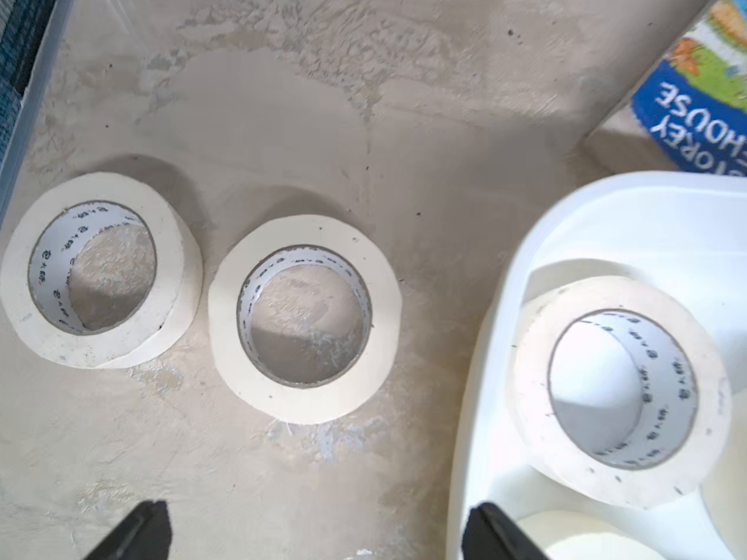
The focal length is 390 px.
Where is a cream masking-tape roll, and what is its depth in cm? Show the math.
Position in the image: (633, 457)
Edge pixels: (600, 500), (641, 283)
Size in the image = sqrt((641 - 600)^2 + (500 - 283)^2) = 221 px
Real size ≈ 11.5 cm
Depth = focal length * real size / size in the image = 390 * 11.5 / 221 = 20.3 cm
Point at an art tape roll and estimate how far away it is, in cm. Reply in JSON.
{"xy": [95, 203], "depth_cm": 24.9}
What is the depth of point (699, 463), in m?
0.205
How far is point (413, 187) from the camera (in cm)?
27.9
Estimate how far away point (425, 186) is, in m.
0.279
